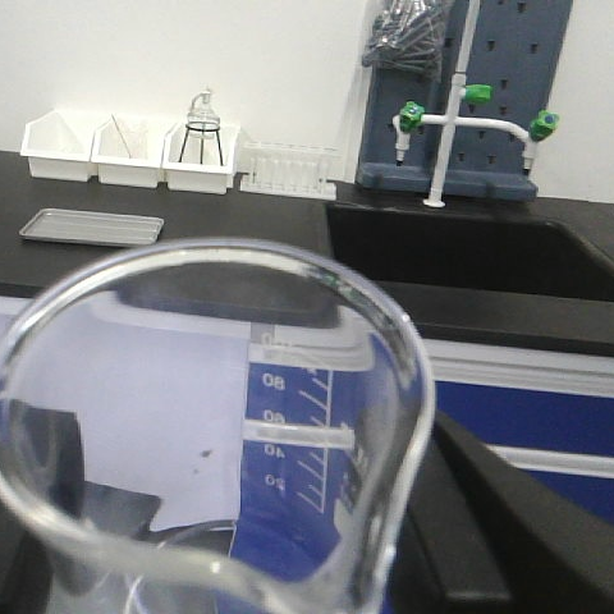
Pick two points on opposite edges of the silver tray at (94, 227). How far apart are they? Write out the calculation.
Real size ≈ 24.2 cm
Opposite edges: (26, 223), (159, 232)
Size in pixels = √((159 − 26)² + (232 − 223)²) = 133 px
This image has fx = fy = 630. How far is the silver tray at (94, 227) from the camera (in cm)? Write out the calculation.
Depth = focal length × real size ÷ size in pixels = 630 × 24.2 ÷ 133 = 114.6 cm
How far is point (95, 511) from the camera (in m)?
0.098
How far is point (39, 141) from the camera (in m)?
1.460
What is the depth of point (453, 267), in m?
1.424
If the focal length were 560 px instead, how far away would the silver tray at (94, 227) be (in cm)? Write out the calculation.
Depth = focal length × real size ÷ size in pixels = 560 × 24.2 ÷ 133 = 101.9 cm
